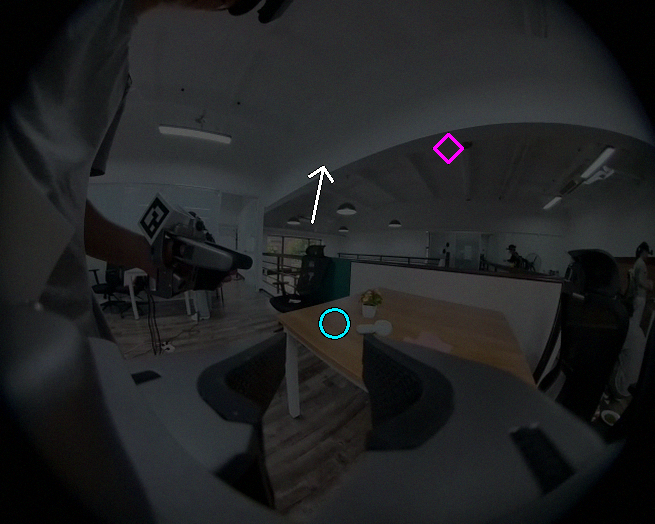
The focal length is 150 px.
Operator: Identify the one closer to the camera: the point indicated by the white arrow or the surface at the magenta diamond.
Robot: the point indicated by the white arrow
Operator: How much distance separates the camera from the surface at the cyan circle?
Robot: 0.67m
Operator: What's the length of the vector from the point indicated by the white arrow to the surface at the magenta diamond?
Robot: 3.25m
